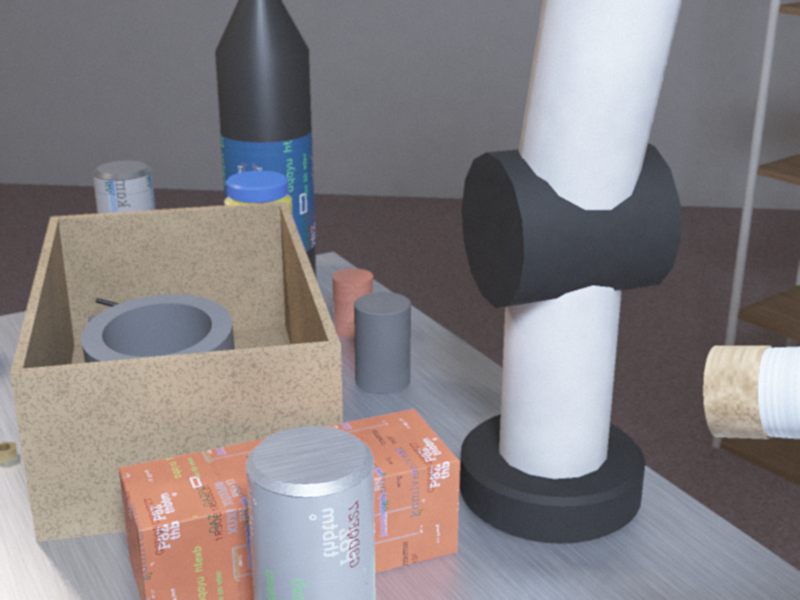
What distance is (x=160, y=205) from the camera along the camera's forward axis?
3752 millimetres

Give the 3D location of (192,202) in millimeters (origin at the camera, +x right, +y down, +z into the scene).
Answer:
(-727, -342, 3783)

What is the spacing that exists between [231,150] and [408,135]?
2782 millimetres

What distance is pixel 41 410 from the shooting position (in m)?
0.657

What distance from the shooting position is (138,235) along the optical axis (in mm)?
930

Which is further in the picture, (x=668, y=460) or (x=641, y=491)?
(x=668, y=460)

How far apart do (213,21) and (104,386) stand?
3.211m

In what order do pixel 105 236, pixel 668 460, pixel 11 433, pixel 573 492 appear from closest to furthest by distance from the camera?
pixel 573 492, pixel 11 433, pixel 105 236, pixel 668 460

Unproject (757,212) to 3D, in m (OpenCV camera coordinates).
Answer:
(1.220, -0.299, 3.684)

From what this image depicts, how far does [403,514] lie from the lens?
0.653m

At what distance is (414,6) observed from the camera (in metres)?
3.585

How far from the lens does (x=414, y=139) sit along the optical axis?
3762mm

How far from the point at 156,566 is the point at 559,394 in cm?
26.1

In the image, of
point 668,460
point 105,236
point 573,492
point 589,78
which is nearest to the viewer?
point 589,78

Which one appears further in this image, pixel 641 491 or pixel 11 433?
pixel 11 433

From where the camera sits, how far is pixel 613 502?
2.244 ft

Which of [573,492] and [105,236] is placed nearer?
[573,492]

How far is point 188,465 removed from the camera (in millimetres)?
648

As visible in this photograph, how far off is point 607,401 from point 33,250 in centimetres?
294.1

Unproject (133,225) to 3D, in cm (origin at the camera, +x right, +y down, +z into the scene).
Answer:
(-22.8, -6.4, 92.5)

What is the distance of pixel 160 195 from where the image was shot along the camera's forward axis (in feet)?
12.655

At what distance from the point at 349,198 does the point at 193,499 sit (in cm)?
324.7

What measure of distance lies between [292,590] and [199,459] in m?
0.133
